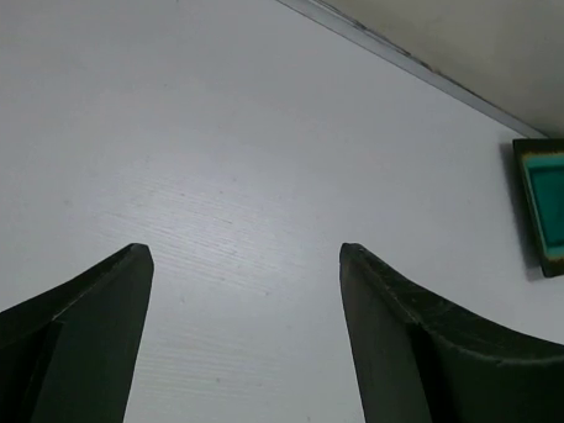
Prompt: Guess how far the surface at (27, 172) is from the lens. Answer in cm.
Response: Roughly 38 cm.

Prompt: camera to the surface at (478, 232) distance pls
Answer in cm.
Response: Roughly 66 cm.

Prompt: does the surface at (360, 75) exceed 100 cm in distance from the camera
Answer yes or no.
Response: No.

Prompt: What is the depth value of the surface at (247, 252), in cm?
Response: Roughly 47 cm.

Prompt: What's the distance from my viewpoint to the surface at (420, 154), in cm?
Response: Roughly 63 cm.

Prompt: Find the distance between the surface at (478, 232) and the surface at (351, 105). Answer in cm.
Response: Roughly 25 cm.

